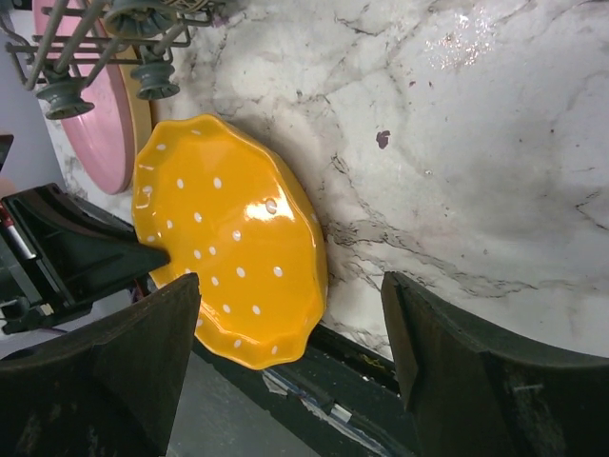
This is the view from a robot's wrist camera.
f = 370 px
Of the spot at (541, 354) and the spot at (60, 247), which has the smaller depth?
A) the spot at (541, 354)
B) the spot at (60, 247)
A)
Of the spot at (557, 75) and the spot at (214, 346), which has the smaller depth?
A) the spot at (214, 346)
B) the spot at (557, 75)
B)
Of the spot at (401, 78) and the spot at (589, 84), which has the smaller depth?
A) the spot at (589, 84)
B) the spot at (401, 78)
A)
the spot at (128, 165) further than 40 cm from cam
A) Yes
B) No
B)
